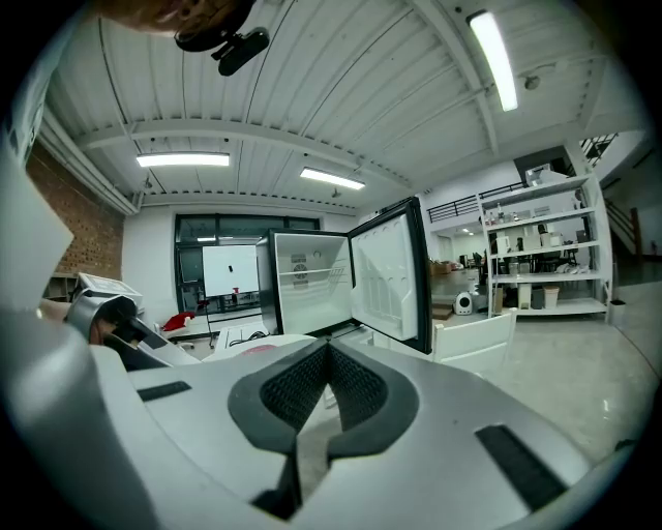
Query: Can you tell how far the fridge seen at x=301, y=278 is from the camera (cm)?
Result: 86.3 cm
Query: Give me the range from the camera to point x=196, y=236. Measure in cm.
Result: 284.4 cm
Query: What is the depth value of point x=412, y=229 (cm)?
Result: 42.8 cm
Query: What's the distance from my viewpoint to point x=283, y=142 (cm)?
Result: 163.5 cm
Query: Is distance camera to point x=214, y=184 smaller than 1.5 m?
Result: no
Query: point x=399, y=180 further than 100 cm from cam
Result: yes
